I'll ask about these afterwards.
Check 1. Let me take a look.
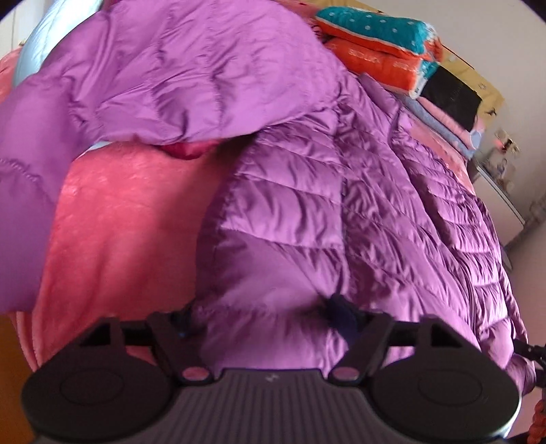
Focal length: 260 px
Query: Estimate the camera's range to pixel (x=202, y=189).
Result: Around 21.2cm
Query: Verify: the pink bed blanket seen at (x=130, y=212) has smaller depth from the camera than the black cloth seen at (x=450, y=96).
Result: Yes
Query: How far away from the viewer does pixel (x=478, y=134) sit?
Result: Around 100.9cm
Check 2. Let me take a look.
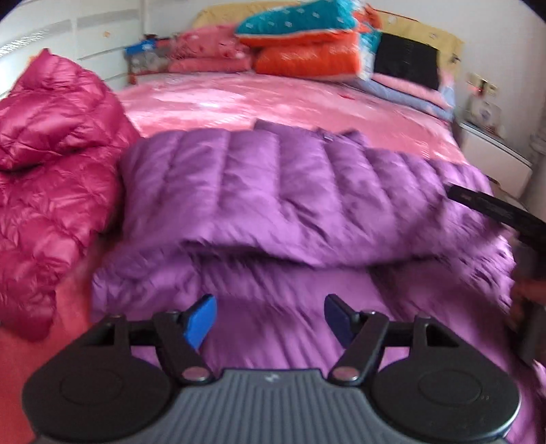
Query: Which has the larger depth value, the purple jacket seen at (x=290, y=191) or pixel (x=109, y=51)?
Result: Pixel (x=109, y=51)
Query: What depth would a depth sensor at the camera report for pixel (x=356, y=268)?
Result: Around 21.8cm
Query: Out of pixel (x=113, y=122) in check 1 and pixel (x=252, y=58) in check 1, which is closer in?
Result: Pixel (x=113, y=122) in check 1
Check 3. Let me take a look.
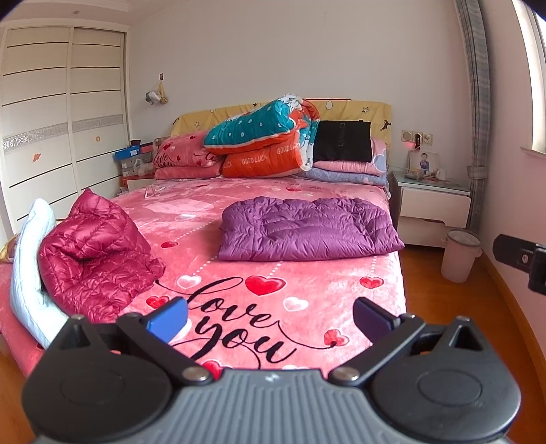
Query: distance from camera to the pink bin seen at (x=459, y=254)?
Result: Around 107.5cm
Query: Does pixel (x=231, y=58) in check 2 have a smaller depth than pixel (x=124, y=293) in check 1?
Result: No
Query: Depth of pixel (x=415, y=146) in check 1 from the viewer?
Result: Around 43.5cm
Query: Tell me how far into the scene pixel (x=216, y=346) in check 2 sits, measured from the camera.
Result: Around 16.8cm
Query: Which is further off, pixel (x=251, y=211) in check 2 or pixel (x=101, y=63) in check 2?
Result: Pixel (x=101, y=63) in check 2
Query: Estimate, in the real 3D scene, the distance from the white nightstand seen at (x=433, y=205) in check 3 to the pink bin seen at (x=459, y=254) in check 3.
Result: Around 34.9cm
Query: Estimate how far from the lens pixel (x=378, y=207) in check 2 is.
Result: Around 22.7cm
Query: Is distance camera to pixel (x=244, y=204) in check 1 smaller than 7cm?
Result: No
